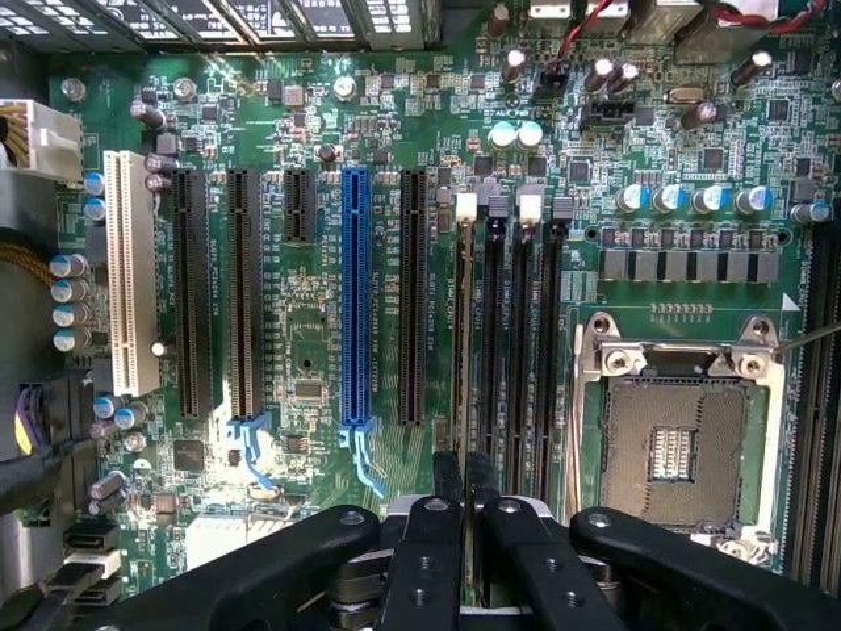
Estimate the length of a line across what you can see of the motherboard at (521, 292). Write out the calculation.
True size ≈ 26.8 cm
Edge pixels: (62, 309), (811, 282)
Size in pixels = sqrt((811 - 62)^2 + (309 - 282)^2) = 749 px
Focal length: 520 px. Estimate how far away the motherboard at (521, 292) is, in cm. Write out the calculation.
Distance from the camera = focal length * true size / size in pixels = 520 * 26.8 / 749 = 18.6 cm
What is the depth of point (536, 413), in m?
0.19
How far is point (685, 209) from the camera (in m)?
0.18
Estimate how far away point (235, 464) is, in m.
0.20
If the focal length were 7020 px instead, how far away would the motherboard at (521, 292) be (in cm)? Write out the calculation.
Distance from the camera = focal length * true size / size in pixels = 7020 * 26.8 / 749 = 251.2 cm
